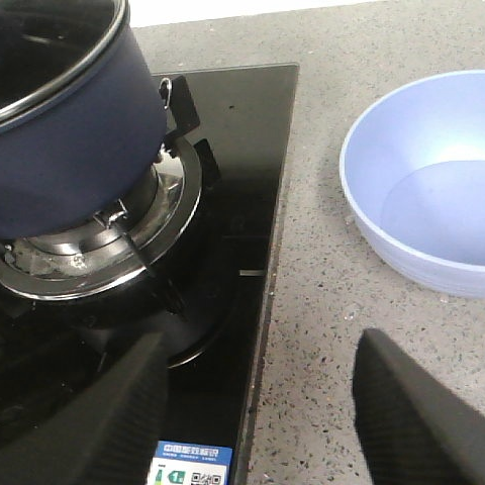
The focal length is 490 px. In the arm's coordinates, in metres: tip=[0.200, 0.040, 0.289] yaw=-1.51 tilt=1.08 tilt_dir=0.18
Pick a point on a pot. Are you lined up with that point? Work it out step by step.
Pot: at (53, 115)
Spot straight below the gripper: below the picture
Gap right in the picture ≈ -0.109 m
Gap up in the picture ≈ 0.156 m
Picture right, in the arm's axes = (cos(yaw), sin(yaw)) = (cos(-1.51), sin(-1.51)) = (0.061, -0.998)
Picture up, in the arm's axes = (-sin(yaw), cos(yaw)) = (0.998, 0.061)
Move = gap right · picture right + gap up · picture up = -0.109 · (0.061, -0.998) + 0.156 · (0.998, 0.061) = (0.149, 0.118) m
Target = tip + move = (0.200, 0.040) + (0.149, 0.118) = (0.349, 0.158) m
Length of the move = √(0.149² + 0.118²) = 0.190 m
Lined up (within 0.02 m)? 0.190 ≥ 0.02, so no
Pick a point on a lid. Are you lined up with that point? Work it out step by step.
Lid: at (18, 34)
Spot straight below the gripper: below the picture
Gap right in the picture ≈ -0.127 m
Gap up in the picture ≈ 0.201 m
Picture right, in the arm's axes = (cos(yaw), sin(yaw)) = (cos(-1.51), sin(-1.51)) = (0.061, -0.998)
Picture up, in the arm's axes = (-sin(yaw), cos(yaw)) = (0.998, 0.061)
Move = gap right · picture right + gap up · picture up = -0.127 · (0.061, -0.998) + 0.201 · (0.998, 0.061) = (0.193, 0.139) m
Target = tip + move = (0.200, 0.040) + (0.193, 0.139) = (0.393, 0.179) m
Length of the move = √(0.193² + 0.139²) = 0.238 m
Lined up (within 0.02 m)? 0.238 ≥ 0.02, so no
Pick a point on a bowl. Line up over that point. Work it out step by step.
Bowl: at (463, 166)
Spot straight below the gripper: below the picture
Gap right in the picture ≈ 0.108 m
Gap up in the picture ≈ 0.201 m
Picture right, in the arm's axes = (cos(yaw), sin(yaw)) = (cos(-1.51), sin(-1.51)) = (0.061, -0.998)
Picture up, in the arm's axes = (-sin(yaw), cos(yaw)) = (0.998, 0.061)
Move = gap right · picture right + gap up · picture up = 0.108 · (0.061, -0.998) + 0.201 · (0.998, 0.061) = (0.207, -0.096) m
Target = tip + move = (0.200, 0.040) + (0.207, -0.096) = (0.407, -0.056) m
Length of the move = √(0.207² + (-0.096)²) = 0.228 m
Lined up to begin with (within 0.02 m)? 0.228 ≥ 0.02, so no
